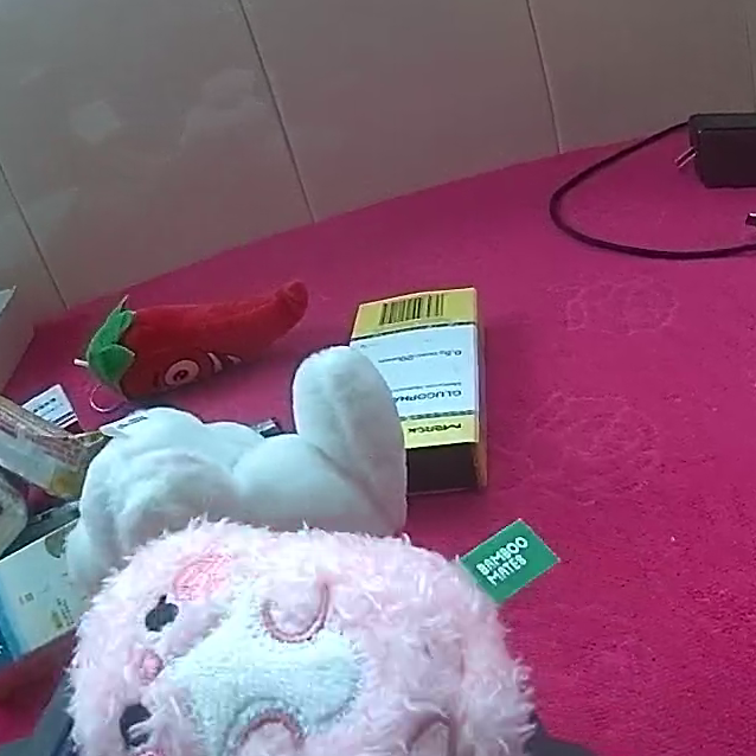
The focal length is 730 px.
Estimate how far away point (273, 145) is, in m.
0.473
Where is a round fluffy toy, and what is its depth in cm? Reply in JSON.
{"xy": [300, 717], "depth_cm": 8.5}
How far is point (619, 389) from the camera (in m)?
0.269
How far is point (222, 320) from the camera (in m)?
0.349
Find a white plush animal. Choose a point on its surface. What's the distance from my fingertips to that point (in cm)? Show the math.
Where the fingertips would meet: pixel (295, 687), depth ≈ 12.9 cm
White plush animal: pixel (175, 466), depth ≈ 18.5 cm
Forward = object depth − fingertip depth = 18.5 − 12.9 = 5.6 cm
Right of the fingertips ≈ -3.0 cm
Down from the fingertips ≈ -4.2 cm
Straight-line distance = √(forward² + right² + down²) = √(5.6² + (-3.0)² + (-4.2)²) = 7.6 cm
